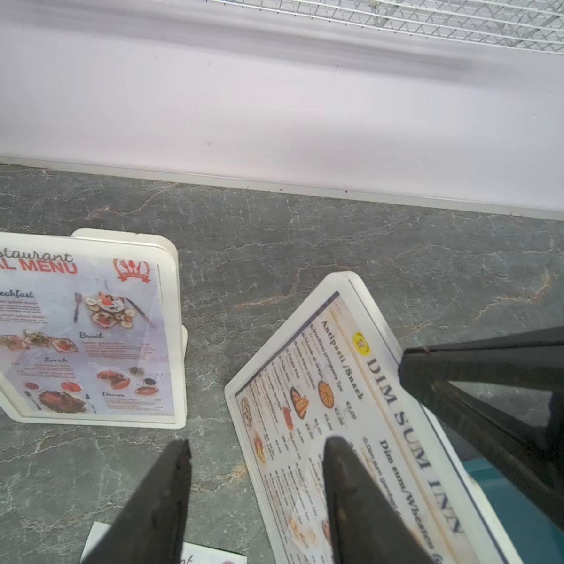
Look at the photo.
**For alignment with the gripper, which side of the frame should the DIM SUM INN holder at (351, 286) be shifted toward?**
left

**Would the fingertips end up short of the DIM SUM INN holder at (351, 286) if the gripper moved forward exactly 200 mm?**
no

